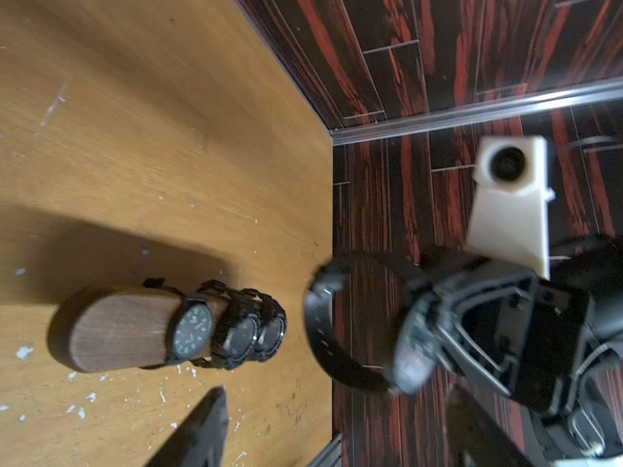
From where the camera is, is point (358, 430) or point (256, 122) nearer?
point (256, 122)

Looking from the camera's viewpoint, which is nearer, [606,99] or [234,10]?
[234,10]

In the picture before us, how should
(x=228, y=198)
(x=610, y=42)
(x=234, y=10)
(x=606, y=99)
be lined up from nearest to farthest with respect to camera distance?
(x=228, y=198) < (x=234, y=10) < (x=610, y=42) < (x=606, y=99)

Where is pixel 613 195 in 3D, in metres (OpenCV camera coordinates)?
(0.654, -0.078, 0.680)

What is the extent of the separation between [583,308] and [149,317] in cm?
26.7

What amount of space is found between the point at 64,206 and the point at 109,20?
0.577ft

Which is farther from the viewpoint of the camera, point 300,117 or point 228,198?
point 300,117

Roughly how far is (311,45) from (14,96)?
1.668ft

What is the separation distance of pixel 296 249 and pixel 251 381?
24.4 centimetres

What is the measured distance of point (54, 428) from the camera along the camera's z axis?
0.267 metres

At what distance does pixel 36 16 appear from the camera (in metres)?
0.264

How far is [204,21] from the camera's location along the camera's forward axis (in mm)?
447

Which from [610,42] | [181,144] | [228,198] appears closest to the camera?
[181,144]

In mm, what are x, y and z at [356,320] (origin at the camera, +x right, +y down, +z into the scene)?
(116, 202, 840)

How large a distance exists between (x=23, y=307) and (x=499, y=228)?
327 millimetres

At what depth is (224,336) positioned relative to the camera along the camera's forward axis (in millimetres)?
302

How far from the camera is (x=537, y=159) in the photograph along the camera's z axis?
6.72 inches

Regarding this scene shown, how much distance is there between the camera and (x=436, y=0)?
20.87 inches

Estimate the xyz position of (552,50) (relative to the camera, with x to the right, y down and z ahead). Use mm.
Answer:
(492, -350, 632)

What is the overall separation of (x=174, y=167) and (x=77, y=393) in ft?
0.715

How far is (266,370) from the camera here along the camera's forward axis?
540mm

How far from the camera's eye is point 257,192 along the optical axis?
1.795ft

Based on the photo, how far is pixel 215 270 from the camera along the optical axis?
44.2cm
